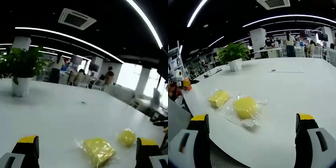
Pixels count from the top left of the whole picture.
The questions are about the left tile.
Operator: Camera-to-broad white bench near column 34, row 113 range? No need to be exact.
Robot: 336 mm
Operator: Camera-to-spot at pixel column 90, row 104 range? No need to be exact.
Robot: 667 mm
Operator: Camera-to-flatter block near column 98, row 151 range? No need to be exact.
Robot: 178 mm
